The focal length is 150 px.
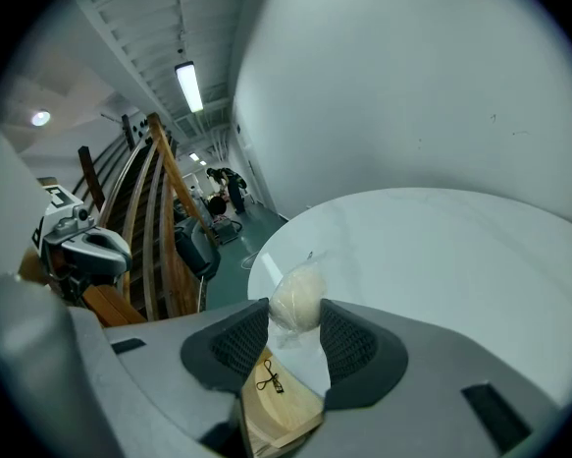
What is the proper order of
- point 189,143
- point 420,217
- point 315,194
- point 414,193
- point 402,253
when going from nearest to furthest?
point 402,253 → point 420,217 → point 414,193 → point 315,194 → point 189,143

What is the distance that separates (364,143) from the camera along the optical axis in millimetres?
565

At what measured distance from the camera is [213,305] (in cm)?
130.2

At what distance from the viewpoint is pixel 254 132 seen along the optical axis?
1.833 metres

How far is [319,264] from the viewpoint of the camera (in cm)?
27.1

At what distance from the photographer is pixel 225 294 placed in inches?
55.02

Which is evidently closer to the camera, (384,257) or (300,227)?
(384,257)

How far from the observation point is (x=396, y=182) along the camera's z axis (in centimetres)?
50.6

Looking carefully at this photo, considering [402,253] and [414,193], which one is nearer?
[402,253]

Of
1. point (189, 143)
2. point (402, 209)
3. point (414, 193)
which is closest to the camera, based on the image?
point (402, 209)

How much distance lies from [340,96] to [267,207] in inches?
120.30

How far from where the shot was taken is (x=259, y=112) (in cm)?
139.6

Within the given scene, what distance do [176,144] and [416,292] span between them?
14.064ft

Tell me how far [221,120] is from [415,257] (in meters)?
4.108

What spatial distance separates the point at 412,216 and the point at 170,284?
146.6 cm

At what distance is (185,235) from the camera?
4.861 feet

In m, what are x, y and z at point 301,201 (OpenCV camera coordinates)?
(0.166, -0.289, 1.557)

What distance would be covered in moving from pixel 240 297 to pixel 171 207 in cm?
137.1

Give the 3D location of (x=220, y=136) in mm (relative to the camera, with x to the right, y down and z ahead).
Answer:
(-1813, -2507, 3495)

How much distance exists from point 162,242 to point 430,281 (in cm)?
166.8

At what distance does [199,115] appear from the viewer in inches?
86.50

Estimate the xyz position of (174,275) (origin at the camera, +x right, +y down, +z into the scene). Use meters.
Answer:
(-0.962, 0.395, 1.084)
